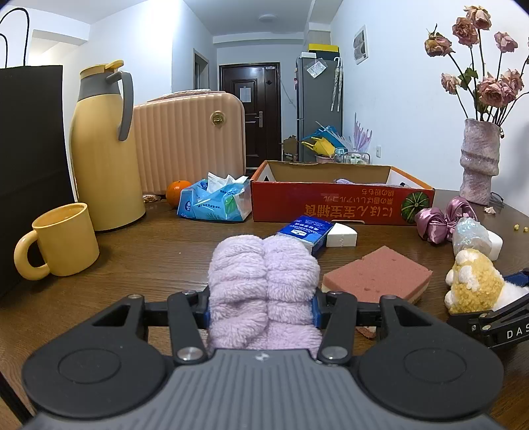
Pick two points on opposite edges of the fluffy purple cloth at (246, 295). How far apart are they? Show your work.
Real span ≈ 4.7 cm
Opposite edges: (209, 295), (312, 296)
Span in pixels = sqrt((312 - 209)^2 + (296 - 295)^2) = 103 px
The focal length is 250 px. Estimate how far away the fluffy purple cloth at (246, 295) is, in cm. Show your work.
Distance = focal length * real span / span in pixels = 250 * 4.7 / 103 = 11.4 cm
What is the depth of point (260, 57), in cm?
390.8
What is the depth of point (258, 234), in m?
0.369
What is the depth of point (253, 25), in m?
3.198
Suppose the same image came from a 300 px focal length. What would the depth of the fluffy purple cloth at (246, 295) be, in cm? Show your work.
Distance = focal length * real span / span in pixels = 300 * 4.7 / 103 = 13.7 cm
